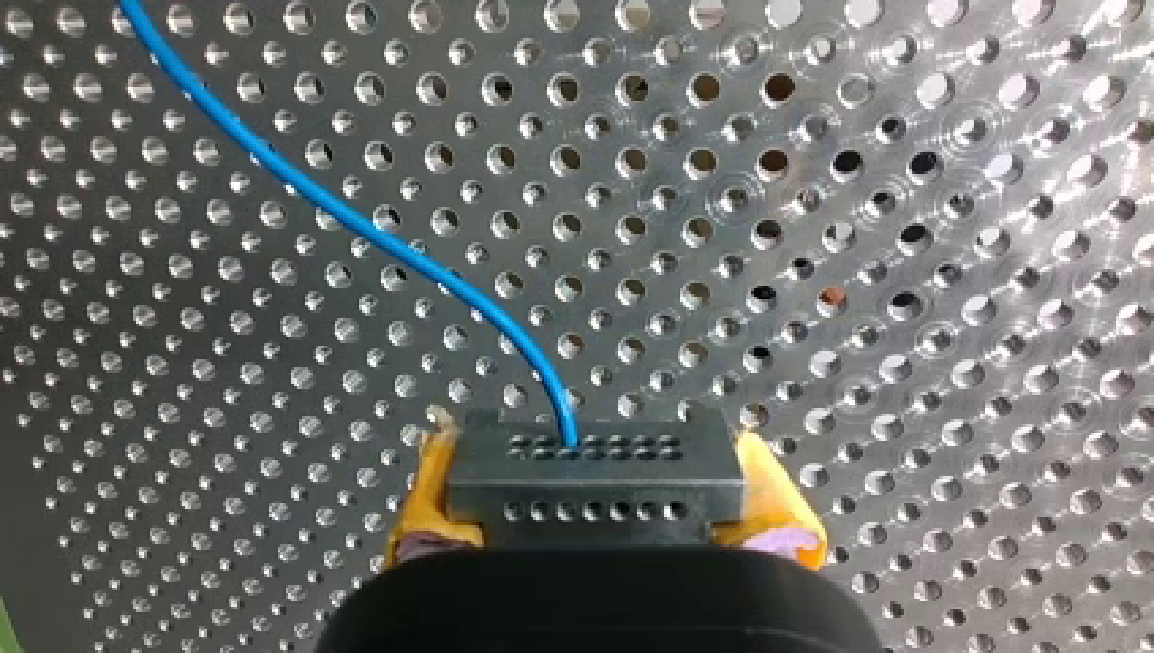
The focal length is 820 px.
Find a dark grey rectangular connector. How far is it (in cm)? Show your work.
Location: (638, 488)
Edge pixels: (450, 478), (741, 478)
Size in the image = 741 - 450 = 291 px
Real size: about 4.0 cm
Distance from the camera = focal length * real size / size in the image = 820 * 4.0 / 291 = 11.3 cm
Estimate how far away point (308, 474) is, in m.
0.316
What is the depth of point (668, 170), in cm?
24.0
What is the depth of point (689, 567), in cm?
8.1
